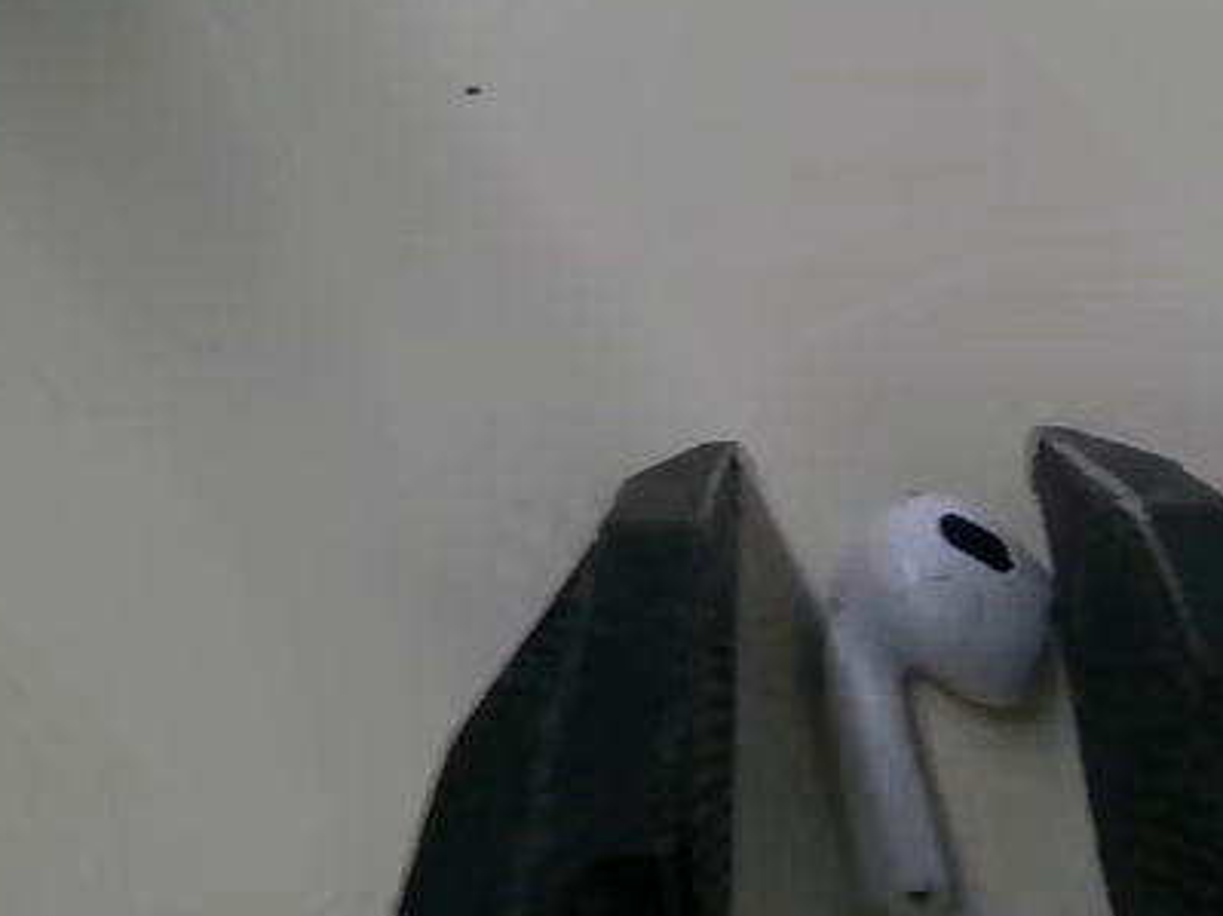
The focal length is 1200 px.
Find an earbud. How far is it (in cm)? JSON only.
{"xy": [936, 598], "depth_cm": 9.2}
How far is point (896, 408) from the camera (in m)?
0.106
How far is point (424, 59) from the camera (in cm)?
12.5
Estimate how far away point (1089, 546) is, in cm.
8.1
